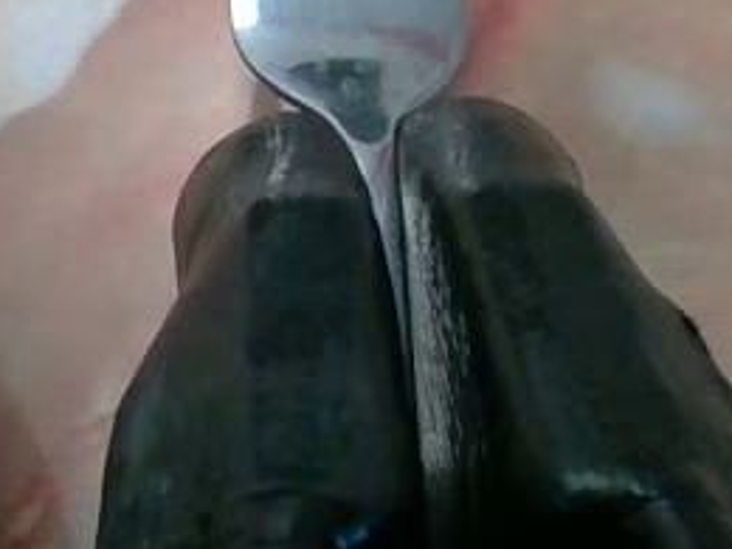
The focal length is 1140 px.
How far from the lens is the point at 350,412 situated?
6.3 cm

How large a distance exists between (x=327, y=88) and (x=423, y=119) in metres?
0.018

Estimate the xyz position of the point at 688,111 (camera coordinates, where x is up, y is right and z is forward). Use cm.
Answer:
(1.7, 3.3, 12.2)

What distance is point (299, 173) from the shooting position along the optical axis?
9.5cm

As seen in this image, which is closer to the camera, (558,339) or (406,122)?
(558,339)

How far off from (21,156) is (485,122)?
4.9 cm

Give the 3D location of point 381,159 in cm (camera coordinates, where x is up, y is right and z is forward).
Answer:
(1.2, 0.2, 11.9)

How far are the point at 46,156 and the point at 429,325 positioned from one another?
0.054 meters

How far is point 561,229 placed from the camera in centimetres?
7.9

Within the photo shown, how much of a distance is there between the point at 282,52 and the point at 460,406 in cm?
6.4

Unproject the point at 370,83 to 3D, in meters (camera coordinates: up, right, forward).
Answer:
(0.021, 0.001, 0.123)

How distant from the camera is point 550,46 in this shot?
125 mm

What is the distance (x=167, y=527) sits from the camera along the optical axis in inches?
2.38

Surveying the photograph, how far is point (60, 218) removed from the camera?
0.113m

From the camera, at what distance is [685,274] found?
0.375 ft

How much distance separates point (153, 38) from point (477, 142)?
0.045 meters

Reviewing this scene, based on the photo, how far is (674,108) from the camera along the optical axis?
12.2cm

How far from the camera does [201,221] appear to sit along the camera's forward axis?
9.8 centimetres

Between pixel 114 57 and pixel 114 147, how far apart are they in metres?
0.012
